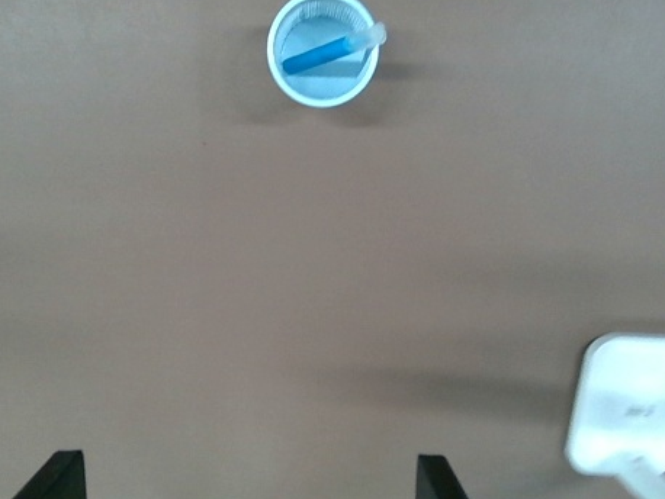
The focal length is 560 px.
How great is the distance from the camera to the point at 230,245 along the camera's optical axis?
588mm

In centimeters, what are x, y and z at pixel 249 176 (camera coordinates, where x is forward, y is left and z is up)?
(57.2, 8.6, 7.5)

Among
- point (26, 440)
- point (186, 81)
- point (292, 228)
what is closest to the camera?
point (186, 81)

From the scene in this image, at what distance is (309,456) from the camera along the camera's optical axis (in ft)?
2.148

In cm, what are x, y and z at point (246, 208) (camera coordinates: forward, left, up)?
(58.0, 9.0, 4.3)

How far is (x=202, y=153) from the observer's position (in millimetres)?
564

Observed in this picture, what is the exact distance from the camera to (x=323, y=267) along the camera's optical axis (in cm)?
60.0

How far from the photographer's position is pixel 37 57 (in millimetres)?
532

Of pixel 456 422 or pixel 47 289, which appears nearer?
pixel 47 289

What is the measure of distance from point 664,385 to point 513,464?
188mm

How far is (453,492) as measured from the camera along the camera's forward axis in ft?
0.418

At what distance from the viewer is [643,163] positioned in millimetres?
590

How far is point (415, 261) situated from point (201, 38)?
0.312 meters

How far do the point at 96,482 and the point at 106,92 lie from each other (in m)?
0.455

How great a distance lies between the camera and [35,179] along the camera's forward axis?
22.04 inches

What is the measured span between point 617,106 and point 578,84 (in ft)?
0.152

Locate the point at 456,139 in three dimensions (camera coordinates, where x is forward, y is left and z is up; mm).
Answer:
(574, -123, 109)

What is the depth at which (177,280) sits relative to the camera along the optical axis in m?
0.595

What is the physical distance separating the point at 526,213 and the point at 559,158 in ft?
0.207

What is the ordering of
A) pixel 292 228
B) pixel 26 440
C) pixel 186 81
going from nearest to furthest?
1. pixel 186 81
2. pixel 292 228
3. pixel 26 440

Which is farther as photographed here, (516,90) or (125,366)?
(125,366)

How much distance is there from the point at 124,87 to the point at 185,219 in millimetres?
143

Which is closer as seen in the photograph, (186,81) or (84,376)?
(186,81)
